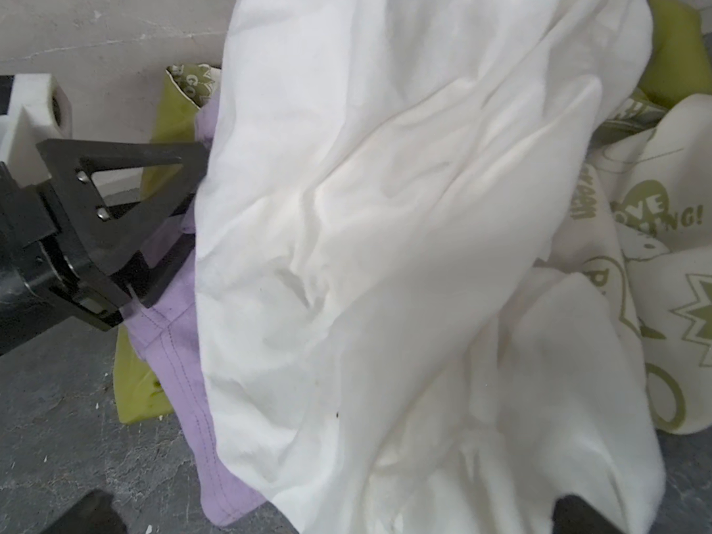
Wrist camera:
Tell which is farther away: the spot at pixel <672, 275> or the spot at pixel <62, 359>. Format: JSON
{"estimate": "spot at pixel <62, 359>"}
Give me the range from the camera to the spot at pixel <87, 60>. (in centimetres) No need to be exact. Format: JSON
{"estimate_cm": 38}
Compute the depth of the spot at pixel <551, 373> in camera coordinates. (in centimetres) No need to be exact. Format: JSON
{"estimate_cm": 16}
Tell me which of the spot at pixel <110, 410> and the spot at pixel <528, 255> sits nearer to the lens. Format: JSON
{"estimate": "spot at pixel <528, 255>"}
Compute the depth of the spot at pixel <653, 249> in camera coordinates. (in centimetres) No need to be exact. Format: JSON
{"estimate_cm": 19}
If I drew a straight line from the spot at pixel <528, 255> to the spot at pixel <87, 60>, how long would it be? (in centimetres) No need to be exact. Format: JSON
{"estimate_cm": 40}
